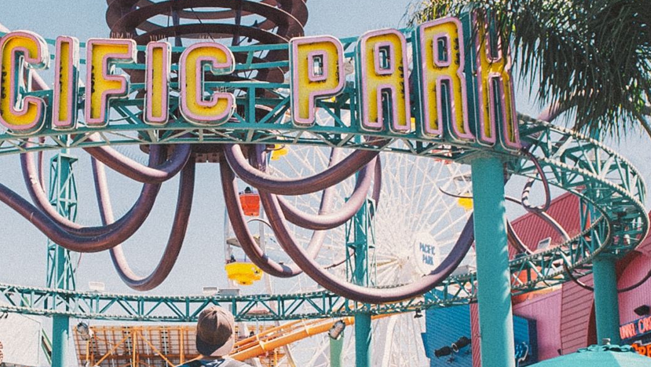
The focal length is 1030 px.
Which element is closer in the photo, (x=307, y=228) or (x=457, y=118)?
(x=457, y=118)

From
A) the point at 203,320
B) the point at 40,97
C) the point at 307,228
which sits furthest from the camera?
the point at 307,228

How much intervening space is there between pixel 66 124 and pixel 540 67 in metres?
5.51

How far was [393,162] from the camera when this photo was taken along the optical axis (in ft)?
137

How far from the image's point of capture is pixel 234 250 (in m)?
36.3

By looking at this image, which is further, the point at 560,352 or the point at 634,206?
the point at 560,352

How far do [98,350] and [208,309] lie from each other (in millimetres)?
44902

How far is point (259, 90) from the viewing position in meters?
12.8

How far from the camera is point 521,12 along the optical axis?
1242 centimetres

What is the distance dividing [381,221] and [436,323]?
26.8 feet

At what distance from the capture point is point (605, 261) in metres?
16.6

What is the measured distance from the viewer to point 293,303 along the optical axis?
2275 centimetres

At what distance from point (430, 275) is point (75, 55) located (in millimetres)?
8758

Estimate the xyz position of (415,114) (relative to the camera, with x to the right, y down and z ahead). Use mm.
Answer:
(1030, -790, 12459)

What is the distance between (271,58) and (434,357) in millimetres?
20102

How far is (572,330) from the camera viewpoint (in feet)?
79.9

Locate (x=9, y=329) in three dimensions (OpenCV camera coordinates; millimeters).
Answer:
(-10652, 4900, 33679)

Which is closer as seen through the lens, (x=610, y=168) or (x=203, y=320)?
(x=203, y=320)

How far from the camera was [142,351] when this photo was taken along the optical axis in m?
48.1

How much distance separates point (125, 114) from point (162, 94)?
1.75 feet

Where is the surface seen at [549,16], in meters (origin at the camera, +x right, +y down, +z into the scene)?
(2.52, -1.89, 12.43)

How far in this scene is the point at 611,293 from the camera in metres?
16.3

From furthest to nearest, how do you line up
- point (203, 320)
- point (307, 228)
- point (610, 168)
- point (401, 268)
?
1. point (401, 268)
2. point (307, 228)
3. point (610, 168)
4. point (203, 320)
